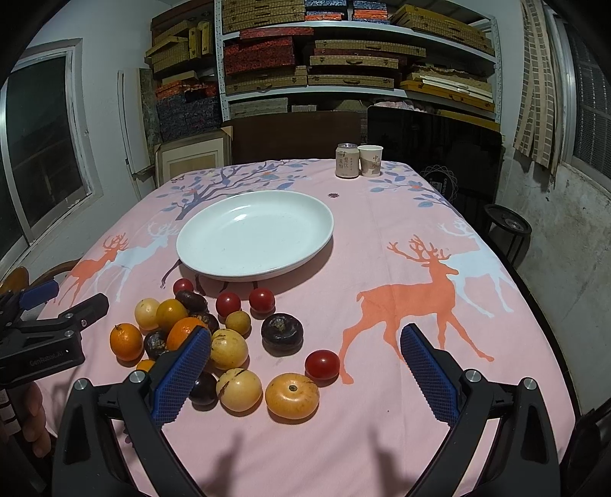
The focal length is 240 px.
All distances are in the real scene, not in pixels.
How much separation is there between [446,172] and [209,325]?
1.58 metres

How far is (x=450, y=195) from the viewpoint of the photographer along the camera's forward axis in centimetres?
134.0

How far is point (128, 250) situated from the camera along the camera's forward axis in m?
0.38

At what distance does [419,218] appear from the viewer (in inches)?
16.49

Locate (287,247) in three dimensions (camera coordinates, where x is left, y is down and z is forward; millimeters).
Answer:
(31, -20, 360)

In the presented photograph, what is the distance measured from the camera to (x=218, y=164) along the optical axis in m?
1.40

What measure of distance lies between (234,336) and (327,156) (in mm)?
1412

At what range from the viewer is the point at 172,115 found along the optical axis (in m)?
1.32

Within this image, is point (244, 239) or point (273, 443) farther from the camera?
point (244, 239)

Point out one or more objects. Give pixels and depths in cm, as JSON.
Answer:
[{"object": "pink tablecloth", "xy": [382, 268], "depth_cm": 31.9}]

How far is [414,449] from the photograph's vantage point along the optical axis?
5.25 inches

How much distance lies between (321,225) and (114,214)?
60.72 inches

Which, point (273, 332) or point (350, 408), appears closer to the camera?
point (350, 408)

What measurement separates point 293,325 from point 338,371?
64 millimetres

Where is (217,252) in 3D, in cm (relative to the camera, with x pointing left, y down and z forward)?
(14.3, -1.4, 35.7)

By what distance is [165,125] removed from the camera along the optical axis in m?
1.37

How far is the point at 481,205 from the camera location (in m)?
1.34

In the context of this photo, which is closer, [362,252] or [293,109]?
[362,252]
